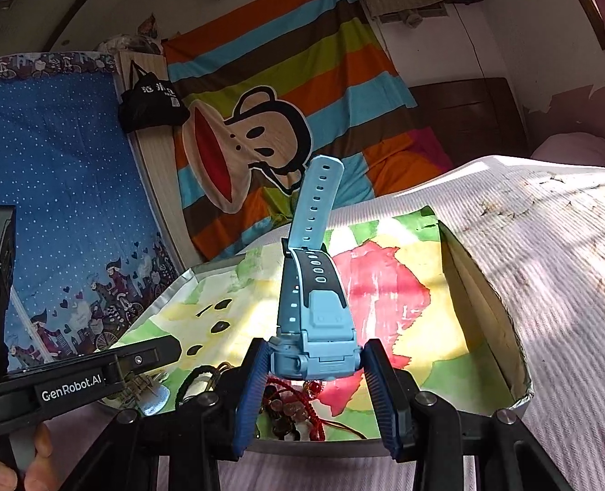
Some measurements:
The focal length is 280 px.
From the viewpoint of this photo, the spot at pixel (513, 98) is one thousand ninety-eight millimetres away.
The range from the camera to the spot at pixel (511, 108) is one thousand one hundred nineteen millimetres.
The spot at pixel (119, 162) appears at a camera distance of nine hundred sixty-eight millimetres.
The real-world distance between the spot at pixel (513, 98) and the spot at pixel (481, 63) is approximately two hundred seventy-four millimetres.
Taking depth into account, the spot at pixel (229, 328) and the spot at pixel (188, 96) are one thousand five hundred thirty millimetres apart.
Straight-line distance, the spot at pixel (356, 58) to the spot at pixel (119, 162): one thousand two hundred fifty-two millimetres.
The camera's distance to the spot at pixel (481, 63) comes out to one thousand one hundred eight millimetres.
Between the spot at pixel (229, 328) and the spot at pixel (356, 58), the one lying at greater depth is the spot at pixel (356, 58).
